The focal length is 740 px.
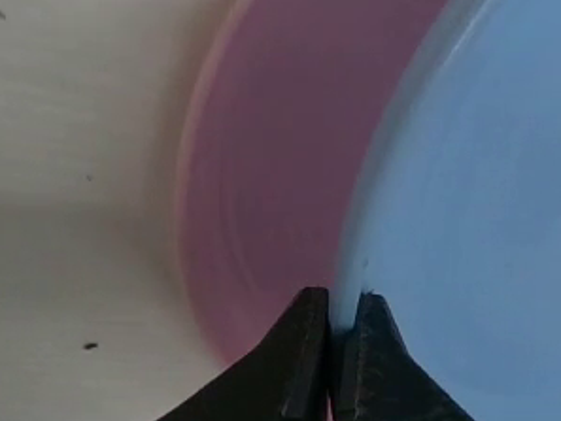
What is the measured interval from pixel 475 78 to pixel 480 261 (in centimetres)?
4.4

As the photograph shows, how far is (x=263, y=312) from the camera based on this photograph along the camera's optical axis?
236mm

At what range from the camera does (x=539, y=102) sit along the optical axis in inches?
5.52

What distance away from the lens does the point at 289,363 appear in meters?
0.103

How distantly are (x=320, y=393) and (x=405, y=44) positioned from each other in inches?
5.16

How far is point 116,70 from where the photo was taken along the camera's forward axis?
19.7 centimetres

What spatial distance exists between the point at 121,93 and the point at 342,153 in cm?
6.6

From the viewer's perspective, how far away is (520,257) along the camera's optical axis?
0.162m

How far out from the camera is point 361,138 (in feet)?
0.738

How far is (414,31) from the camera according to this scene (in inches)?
8.55

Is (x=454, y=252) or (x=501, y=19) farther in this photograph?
(x=454, y=252)

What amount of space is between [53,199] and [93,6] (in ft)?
0.169

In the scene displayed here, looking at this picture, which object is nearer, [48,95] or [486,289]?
[486,289]

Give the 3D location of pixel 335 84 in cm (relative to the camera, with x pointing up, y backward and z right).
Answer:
(3.7, -21.5, 1.6)

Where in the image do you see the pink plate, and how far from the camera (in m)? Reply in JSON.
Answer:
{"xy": [278, 153], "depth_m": 0.218}

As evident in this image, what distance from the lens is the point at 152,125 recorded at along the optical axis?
0.674 ft

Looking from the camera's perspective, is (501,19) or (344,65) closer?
(501,19)

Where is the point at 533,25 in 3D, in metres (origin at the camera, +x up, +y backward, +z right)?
(0.033, -0.129, 0.045)
